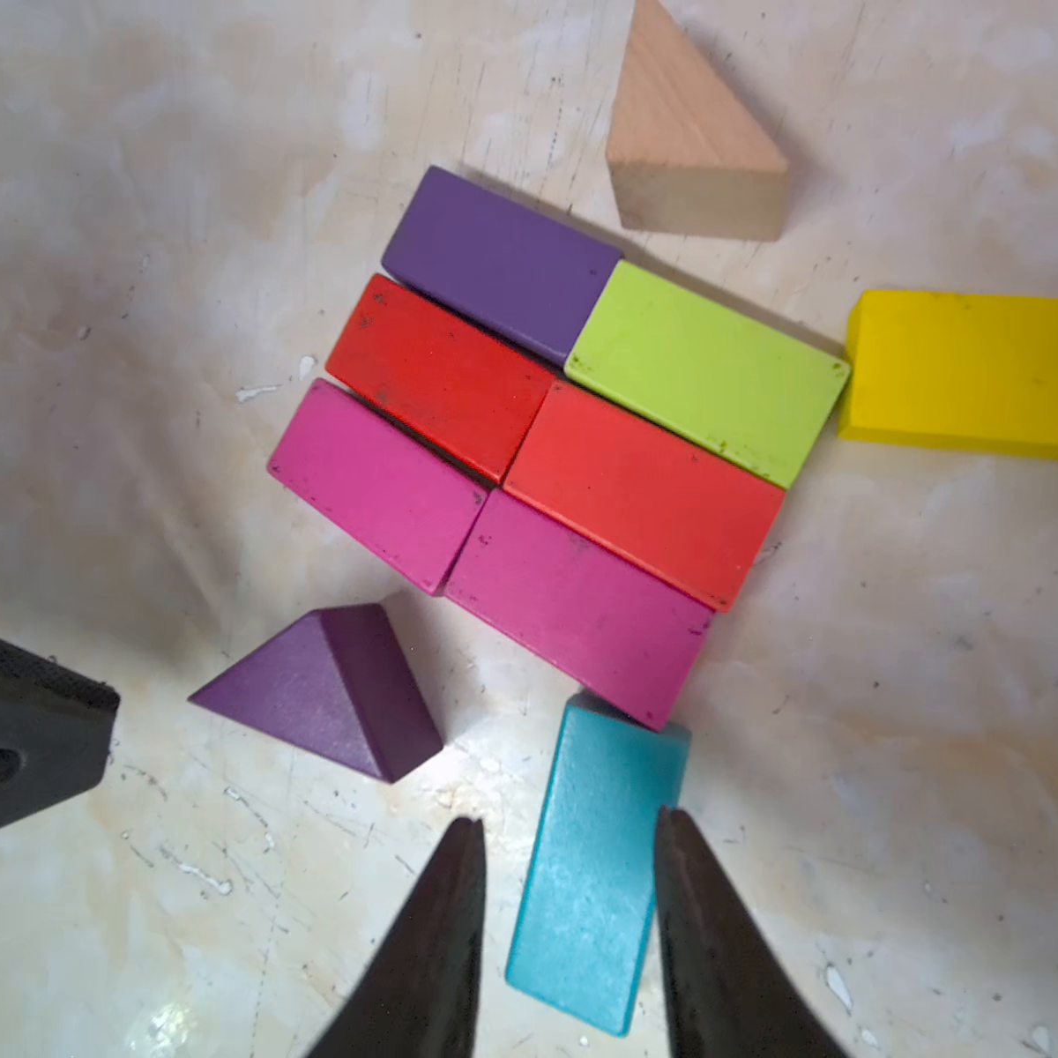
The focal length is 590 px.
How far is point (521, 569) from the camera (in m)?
0.146
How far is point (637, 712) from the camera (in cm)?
13.6
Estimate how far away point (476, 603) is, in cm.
14.7
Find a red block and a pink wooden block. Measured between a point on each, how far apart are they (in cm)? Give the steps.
Red block: at (455, 383), depth ≈ 15.5 cm
Pink wooden block: at (354, 468), depth ≈ 15.9 cm
Gap across the image ≈ 3.4 cm
Depth gap = 15.9 - 15.5 = 0.4 cm
Distance = sqrt(gap across the image^2 + depth gap^2) = sqrt(3.4^2 + 0.4^2) = 3.4 cm
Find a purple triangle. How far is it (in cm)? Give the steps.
Pixel: (325, 689)
Opposite edges: (273, 636), (368, 774)
Apparent size = sqrt((368 - 273)^2 + (774 - 636)^2) = 168 px
Physical size ≈ 3.8 cm
Distance from the camera = focal length * physical size / apparent size = 590 * 3.8 / 168 = 13.3 cm
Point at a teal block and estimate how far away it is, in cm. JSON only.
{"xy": [584, 920], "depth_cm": 13.4}
